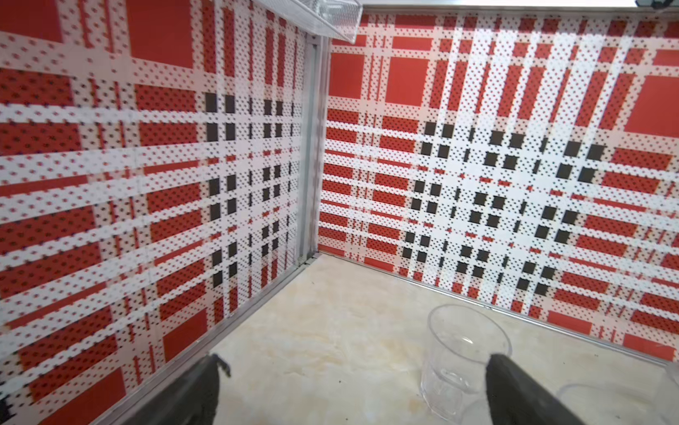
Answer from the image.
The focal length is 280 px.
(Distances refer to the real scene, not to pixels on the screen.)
Tell me how far it is between the spot at pixel column 512, row 55 and the spot at pixel column 644, row 179. A rough figure will do.
Approximately 26 cm.

What's the depth of the spot at pixel column 655, row 207 in this frame? A rough figure will do.
Approximately 40 cm.

Could you work out the distance between the spot at pixel column 481, row 129 and the spot at pixel column 429, row 214? A rough figure will do.
Approximately 17 cm.

Say how far the spot at pixel column 43, row 144 is from the spot at pixel column 344, row 280. A rough figure will do.
Approximately 41 cm.

